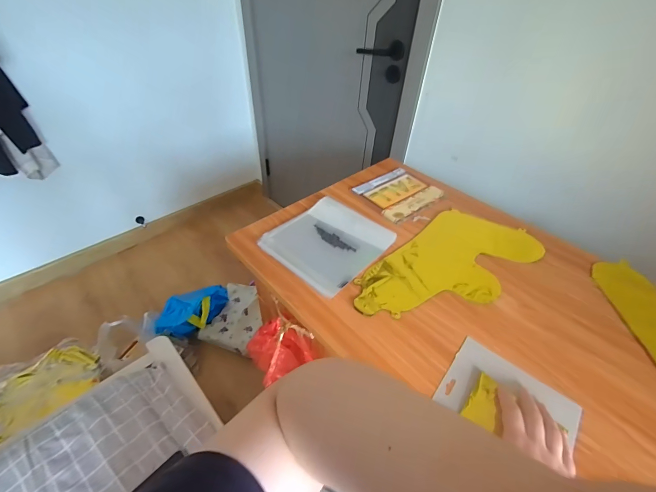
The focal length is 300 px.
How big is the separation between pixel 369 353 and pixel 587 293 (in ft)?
1.442

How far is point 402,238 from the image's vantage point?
0.660 meters

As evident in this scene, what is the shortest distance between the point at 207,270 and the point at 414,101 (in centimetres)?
124.3

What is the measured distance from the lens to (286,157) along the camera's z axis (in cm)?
164.5

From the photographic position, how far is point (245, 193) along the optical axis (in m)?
1.952

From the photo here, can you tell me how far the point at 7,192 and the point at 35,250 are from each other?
37.5cm

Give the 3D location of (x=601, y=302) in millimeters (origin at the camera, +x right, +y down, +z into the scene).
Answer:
(495, 103, 554)

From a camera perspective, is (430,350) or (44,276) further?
(44,276)

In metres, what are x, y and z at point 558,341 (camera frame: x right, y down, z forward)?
(0.380, 0.158, 0.503)

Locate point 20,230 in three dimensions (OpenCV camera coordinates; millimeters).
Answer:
(-1329, -68, 1315)

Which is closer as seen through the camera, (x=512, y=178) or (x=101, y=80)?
(x=512, y=178)

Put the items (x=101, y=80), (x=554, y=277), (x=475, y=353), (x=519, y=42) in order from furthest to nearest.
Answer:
(x=101, y=80), (x=519, y=42), (x=554, y=277), (x=475, y=353)

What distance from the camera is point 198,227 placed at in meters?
1.742

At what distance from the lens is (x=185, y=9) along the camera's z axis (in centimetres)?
147.7

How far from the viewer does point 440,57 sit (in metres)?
0.883

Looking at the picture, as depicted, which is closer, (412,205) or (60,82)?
(412,205)

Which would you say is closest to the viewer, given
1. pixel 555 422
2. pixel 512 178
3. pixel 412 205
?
pixel 555 422

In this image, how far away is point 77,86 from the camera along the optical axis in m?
1.244

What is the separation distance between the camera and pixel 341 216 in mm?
679

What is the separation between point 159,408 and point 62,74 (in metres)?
1.310

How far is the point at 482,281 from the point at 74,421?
92.0 centimetres

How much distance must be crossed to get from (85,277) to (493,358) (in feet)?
5.856

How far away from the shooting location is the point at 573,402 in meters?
0.422
